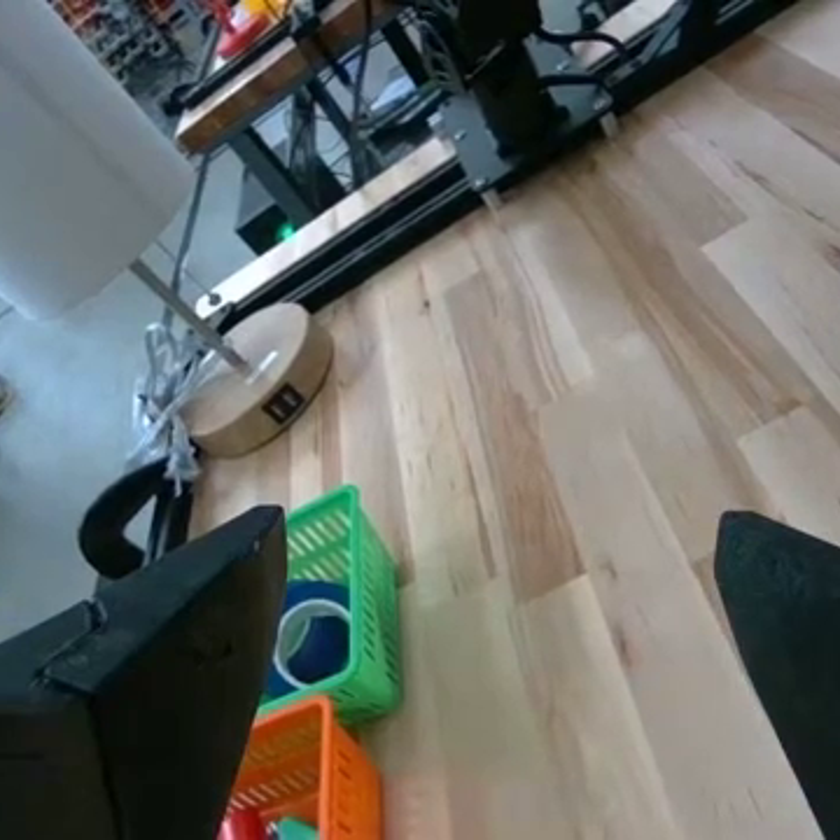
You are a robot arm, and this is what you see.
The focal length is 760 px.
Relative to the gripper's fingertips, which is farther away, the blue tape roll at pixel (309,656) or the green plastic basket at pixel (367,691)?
blue tape roll

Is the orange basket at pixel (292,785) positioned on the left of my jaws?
Yes.

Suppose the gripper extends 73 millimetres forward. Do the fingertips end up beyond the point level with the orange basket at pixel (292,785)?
No.

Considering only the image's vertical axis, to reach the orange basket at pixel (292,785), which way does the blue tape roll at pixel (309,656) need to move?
down

